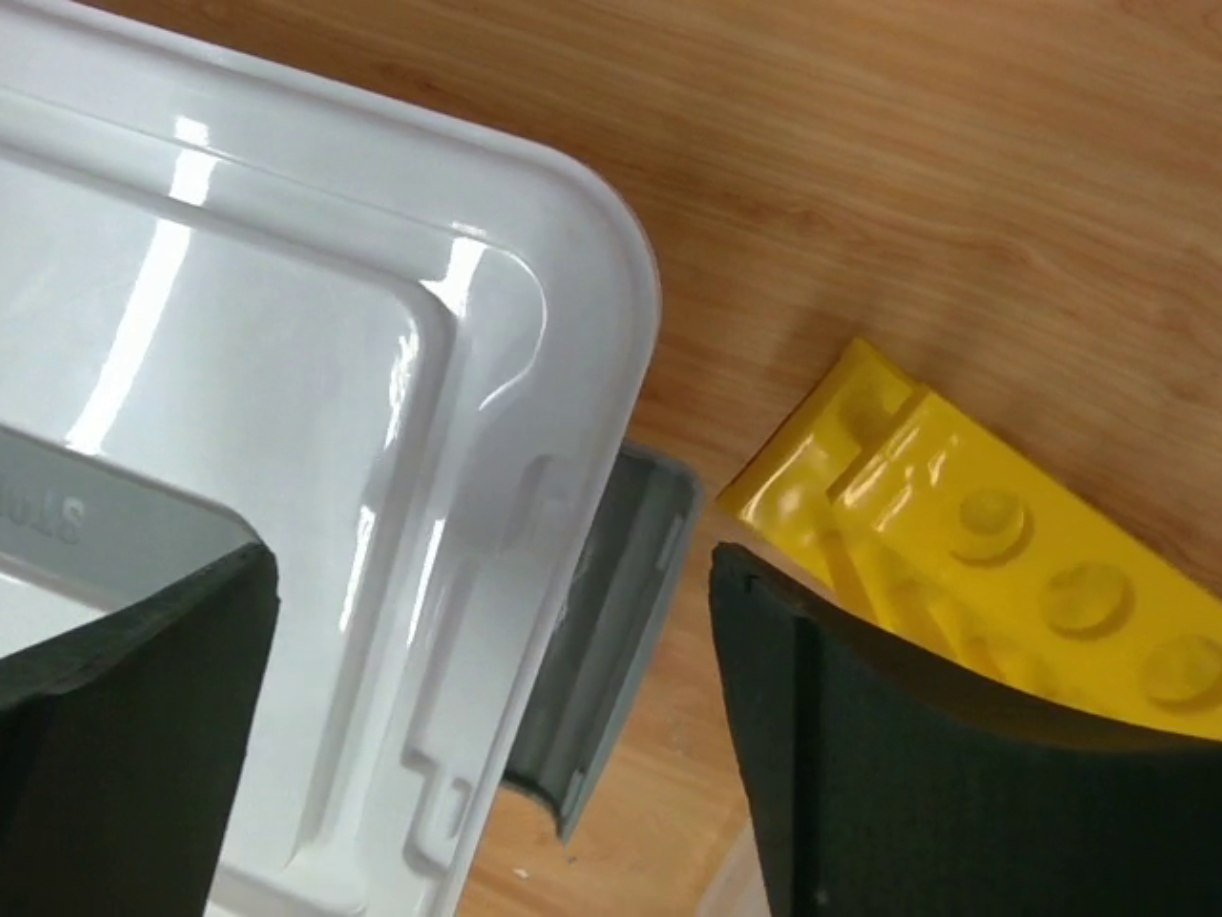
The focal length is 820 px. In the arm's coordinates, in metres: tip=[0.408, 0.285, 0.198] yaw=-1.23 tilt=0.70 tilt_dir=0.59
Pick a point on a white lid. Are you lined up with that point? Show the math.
White lid: at (237, 276)
Where the gripper would land if lowered vertically: (513, 533)
Offset right in the picture ≈ -0.056 m
Offset up in the picture ≈ 0.051 m
Picture right, in the arm's axes = (cos(yaw), sin(yaw)) = (cos(-1.23), sin(-1.23)) = (0.334, -0.942)
Picture up, in the arm's axes = (-sin(yaw), cos(yaw)) = (0.942, 0.334)
Move = offset right × picture right + offset up × picture up = -0.056 × (0.334, -0.942) + 0.051 × (0.942, 0.334) = (0.029, 0.070) m
New position = tip + move = (0.408, 0.285) + (0.029, 0.070) = (0.437, 0.355) m
Distance to move = √(0.029² + 0.070²) = 0.076 m
Lined up (within 0.02 m)? 0.076 ≥ 0.02, so no
